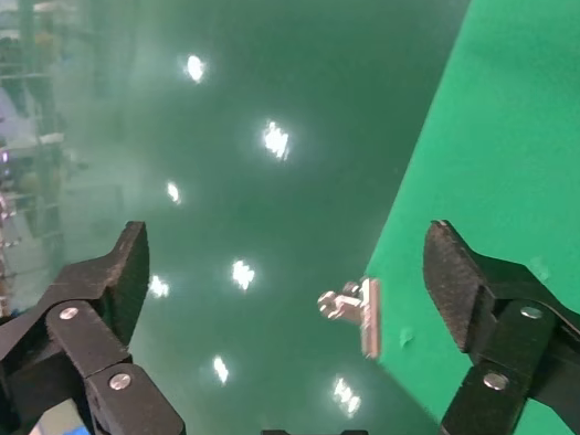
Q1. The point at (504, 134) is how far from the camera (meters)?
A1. roughly 0.305 m

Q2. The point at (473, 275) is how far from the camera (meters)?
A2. roughly 0.133 m

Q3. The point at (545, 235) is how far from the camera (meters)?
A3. roughly 0.300 m

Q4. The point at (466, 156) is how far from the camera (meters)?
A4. roughly 0.326 m

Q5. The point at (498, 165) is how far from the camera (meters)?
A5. roughly 0.312 m

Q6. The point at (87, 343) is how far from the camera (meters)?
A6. roughly 0.098 m

